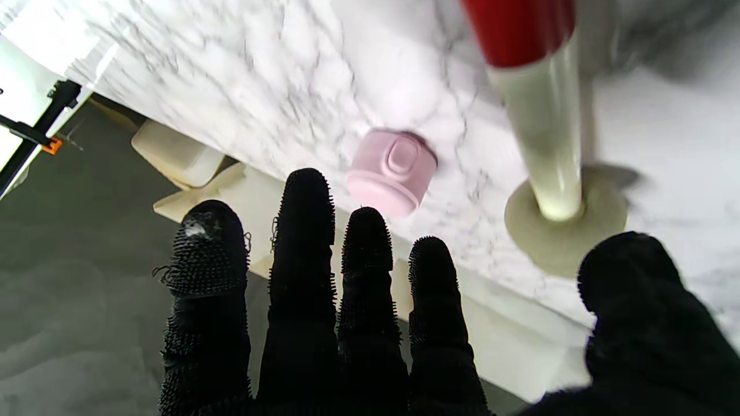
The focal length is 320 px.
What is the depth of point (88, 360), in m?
0.48
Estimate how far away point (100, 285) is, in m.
0.50
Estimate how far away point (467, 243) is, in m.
0.41
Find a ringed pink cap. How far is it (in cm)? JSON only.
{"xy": [394, 163], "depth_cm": 22.0}
